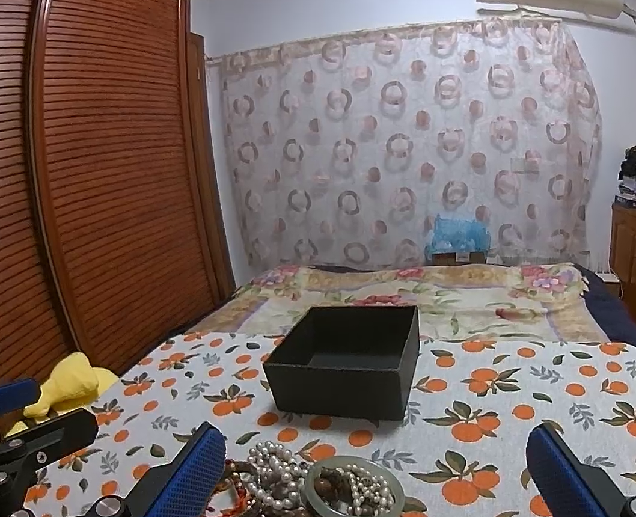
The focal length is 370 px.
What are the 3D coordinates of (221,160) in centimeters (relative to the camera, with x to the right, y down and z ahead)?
(-66.4, -67.5, 241.5)

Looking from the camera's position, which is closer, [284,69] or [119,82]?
[119,82]

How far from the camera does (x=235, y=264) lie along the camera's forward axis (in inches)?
100.93

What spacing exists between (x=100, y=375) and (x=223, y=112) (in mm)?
2069

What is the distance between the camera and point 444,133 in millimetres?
1987

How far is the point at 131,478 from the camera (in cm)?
27.3

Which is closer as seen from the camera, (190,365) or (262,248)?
(190,365)

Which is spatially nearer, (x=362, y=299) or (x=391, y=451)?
(x=391, y=451)

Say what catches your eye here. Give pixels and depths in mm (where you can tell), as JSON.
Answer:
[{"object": "cloth", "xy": [489, 456], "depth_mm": 234}, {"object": "bangle", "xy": [353, 493]}, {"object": "box", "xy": [346, 368]}, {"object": "jewelry", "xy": [313, 507], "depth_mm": 199}]

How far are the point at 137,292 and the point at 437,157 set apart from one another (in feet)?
5.63

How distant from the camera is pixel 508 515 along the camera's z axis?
6.99 inches

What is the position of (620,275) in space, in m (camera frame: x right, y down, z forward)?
(1.747, 0.018, 1.646)

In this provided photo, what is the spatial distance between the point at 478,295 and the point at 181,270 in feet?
3.61

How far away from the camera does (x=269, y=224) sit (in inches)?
96.98

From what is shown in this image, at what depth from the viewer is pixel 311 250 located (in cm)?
241.7

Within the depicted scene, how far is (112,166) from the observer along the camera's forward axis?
102.5cm

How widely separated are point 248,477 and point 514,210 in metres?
2.12

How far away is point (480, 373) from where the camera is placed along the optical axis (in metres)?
0.34
